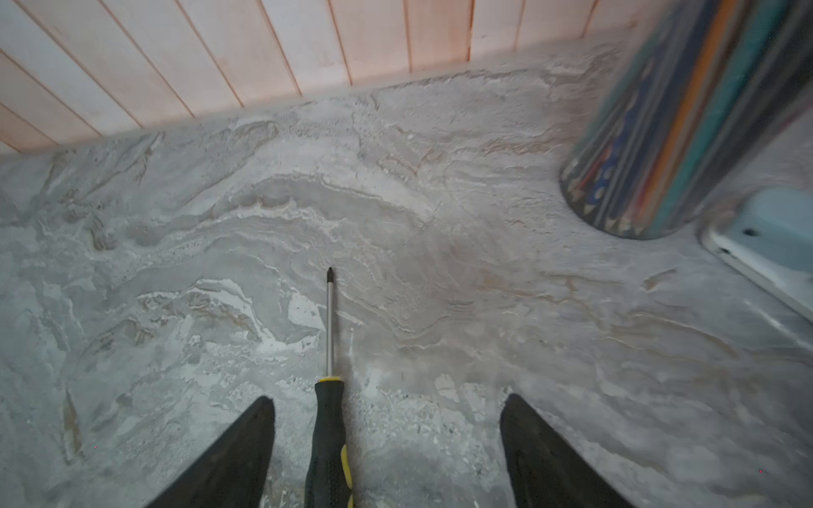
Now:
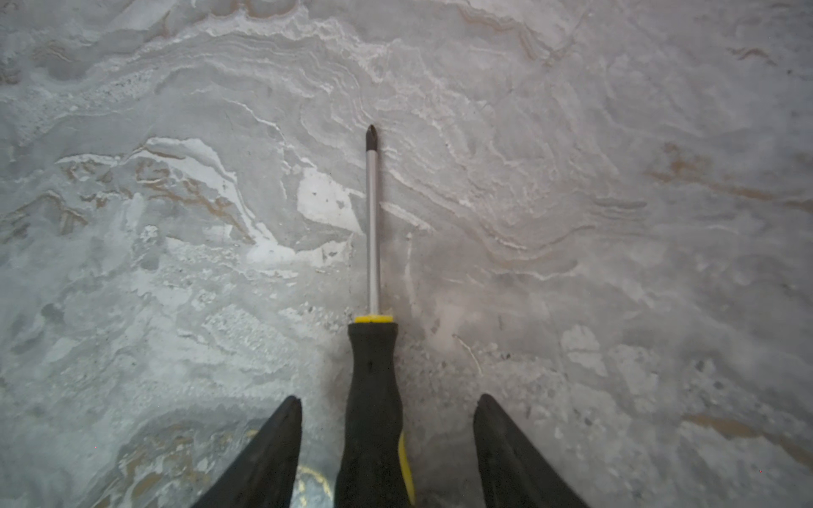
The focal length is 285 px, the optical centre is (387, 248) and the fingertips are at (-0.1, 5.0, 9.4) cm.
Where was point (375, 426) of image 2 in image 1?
[327, 437]
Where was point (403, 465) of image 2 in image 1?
[344, 464]
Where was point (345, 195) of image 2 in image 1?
[316, 307]
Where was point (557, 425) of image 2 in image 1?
[434, 435]
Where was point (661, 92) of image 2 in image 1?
[477, 243]
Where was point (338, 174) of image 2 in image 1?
[311, 295]
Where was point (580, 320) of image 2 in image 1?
[444, 370]
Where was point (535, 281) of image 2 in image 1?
[420, 350]
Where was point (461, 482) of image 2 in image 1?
[383, 480]
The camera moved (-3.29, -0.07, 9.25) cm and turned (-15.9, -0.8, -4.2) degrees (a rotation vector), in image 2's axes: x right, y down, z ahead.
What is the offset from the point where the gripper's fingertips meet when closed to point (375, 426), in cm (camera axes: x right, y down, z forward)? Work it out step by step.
In image 1: (327, 437)
Lens distortion: small, but non-square pixels can throw off triangulation
Depth by eye ≈ 8.7 cm
Right of the camera ≈ -0.4 cm
Down from the camera ≈ 5.1 cm
Offset = (right, down, depth) − fingertips = (-0.4, 5.1, 8.7) − (-0.1, 5.0, 9.4) = (-0.3, 0.1, -0.7) cm
Between the fingers? yes
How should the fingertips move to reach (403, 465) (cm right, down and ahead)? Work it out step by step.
In image 1: (344, 464)
Lens distortion: small
With the camera's turn undone = (344, 464) rotated by (15.9, 0.8, 4.2) degrees = (343, 356)
Shift in y = 356 − 465 = -109 px
Pixels from centre = 356 − 248 = 108 px
Depth = (focal length × move down − pixels from centre × move ahead) ÷ shift = (285 × (-0.07) − 108 × 9.25) ÷ (-109) = (-19.95 − 999) ÷ (-109) = -1018.95 ÷ (-109) = 9.3 cm
Right of the camera ≈ 0.5 cm
Down from the camera ≈ 6.7 cm
Offset = (right, down, depth) − fingertips = (0.5, 6.7, 9.3) − (-0.1, 5.0, 9.4) = (0.6, 1.7, -0.1) cm
Between the fingers? maybe
